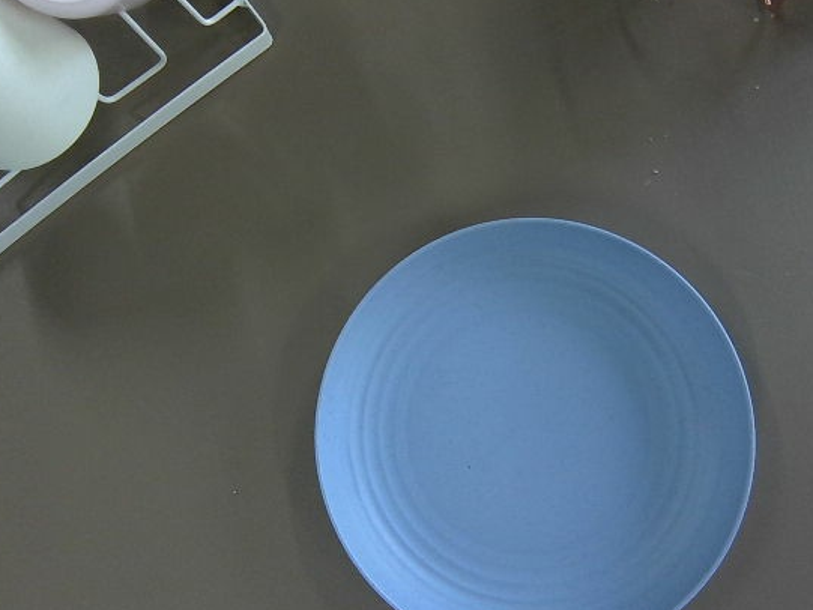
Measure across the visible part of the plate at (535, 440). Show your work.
True size: about 22.9 cm
Edges: (377, 282), (694, 598)
Size in pixels = sqrt((694 - 377)^2 + (598 - 282)^2) = 448 px
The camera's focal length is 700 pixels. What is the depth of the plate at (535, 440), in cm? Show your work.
Depth = focal length * true size / size in pixels = 700 * 22.9 / 448 = 35.8 cm
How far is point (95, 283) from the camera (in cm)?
40.3
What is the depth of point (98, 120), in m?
0.411
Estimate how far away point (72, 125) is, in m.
0.317
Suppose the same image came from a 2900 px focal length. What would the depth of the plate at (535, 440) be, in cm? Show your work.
Depth = focal length * true size / size in pixels = 2900 * 22.9 / 448 = 148.2 cm
